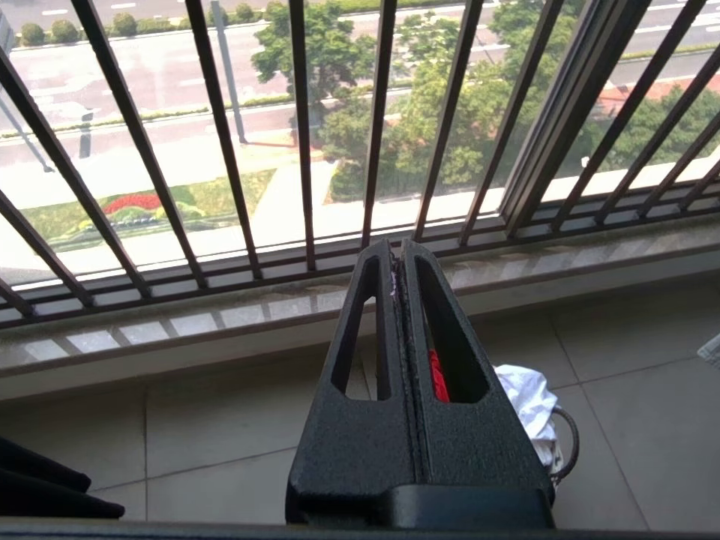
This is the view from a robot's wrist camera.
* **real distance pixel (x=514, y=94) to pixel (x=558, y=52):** 0.12m.
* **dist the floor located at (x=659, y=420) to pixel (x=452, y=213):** 0.85m.
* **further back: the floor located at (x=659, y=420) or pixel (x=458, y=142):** The floor located at (x=659, y=420).
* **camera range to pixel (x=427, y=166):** 1.19m.
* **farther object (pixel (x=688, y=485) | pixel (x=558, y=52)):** Pixel (x=688, y=485).
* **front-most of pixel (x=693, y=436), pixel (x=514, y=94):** Pixel (x=514, y=94).
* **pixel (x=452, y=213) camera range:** 1.37m.
